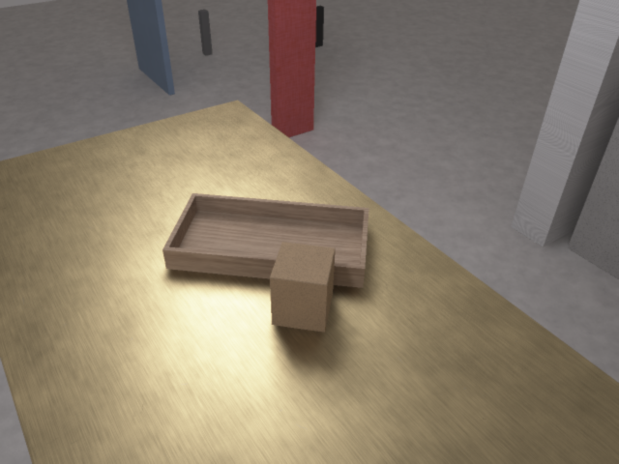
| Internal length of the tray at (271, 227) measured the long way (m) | 0.24 |
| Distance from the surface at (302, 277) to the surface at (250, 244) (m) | 0.17 |
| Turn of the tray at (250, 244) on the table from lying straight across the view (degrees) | 7 |
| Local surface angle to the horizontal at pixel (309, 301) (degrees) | 90 |
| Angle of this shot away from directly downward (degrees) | 52 |
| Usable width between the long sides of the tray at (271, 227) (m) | 0.12 |
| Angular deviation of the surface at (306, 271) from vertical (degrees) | 90 |
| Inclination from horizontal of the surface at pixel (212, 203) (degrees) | 90 |
